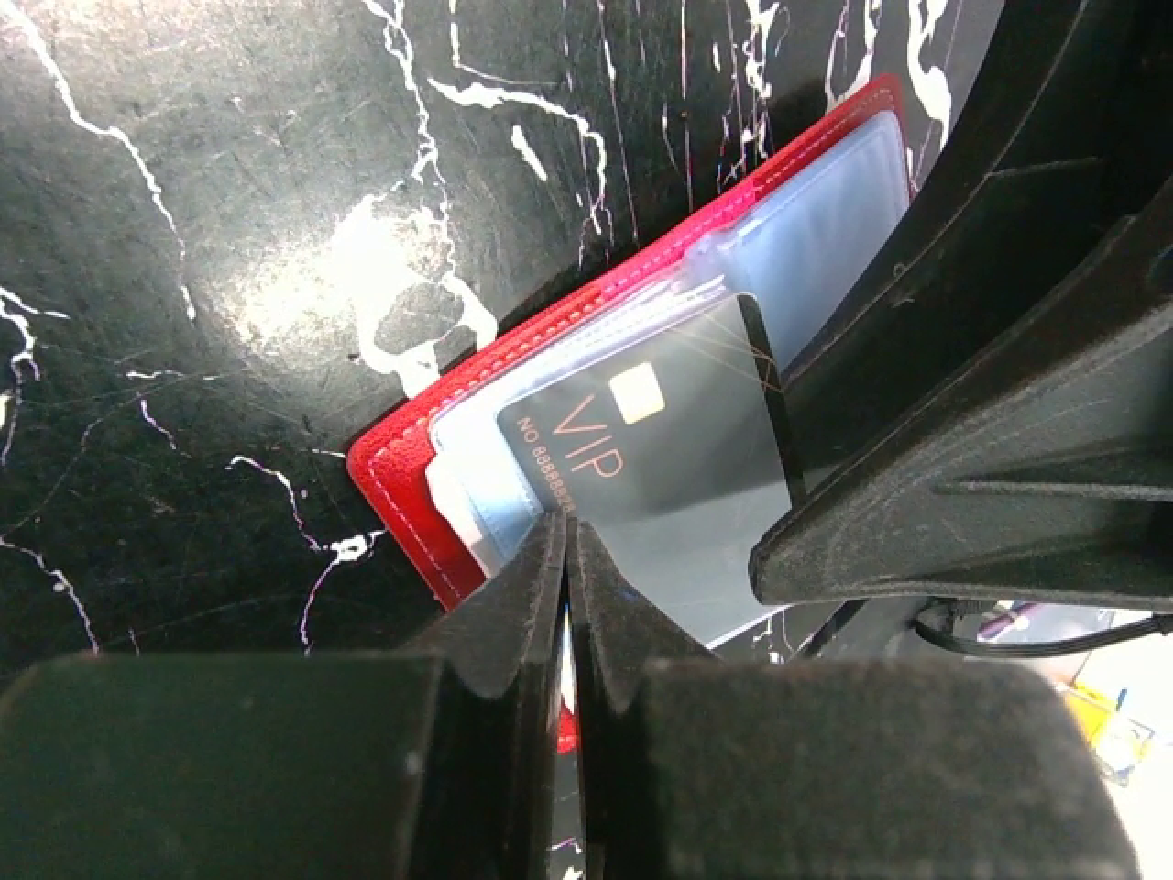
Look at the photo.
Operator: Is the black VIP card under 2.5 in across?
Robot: Yes.
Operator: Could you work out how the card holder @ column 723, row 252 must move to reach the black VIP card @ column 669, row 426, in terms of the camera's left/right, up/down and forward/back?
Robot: Left: 0.4 in, down: 1.4 in and back: 0.1 in.
